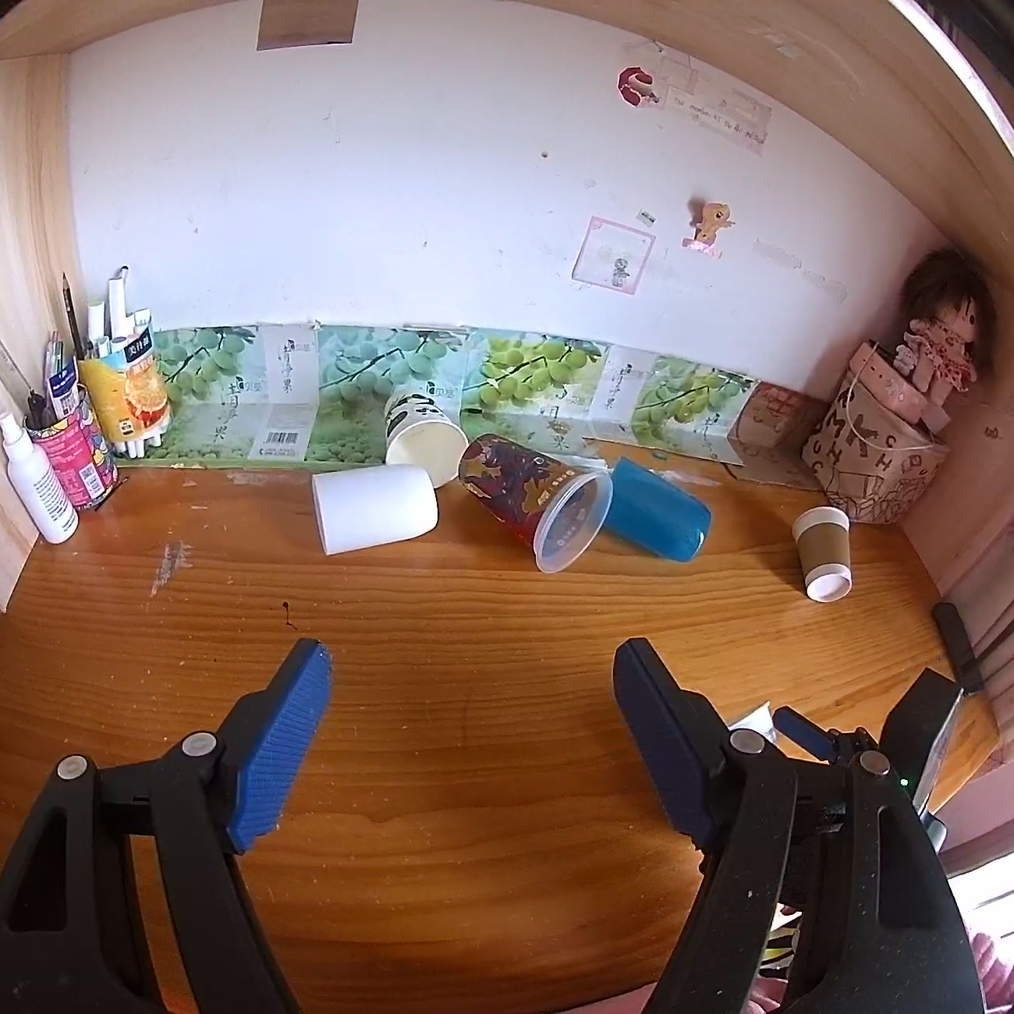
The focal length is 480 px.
Question: Given the white cup near (381,505), is the blue cup near (654,515) left or right of it in the image?
Answer: right

Question: Hey, quick question: would the white cup near (381,505) be narrow enough for the gripper if the fingers open to 8 cm? Reply YES or NO.
Answer: YES

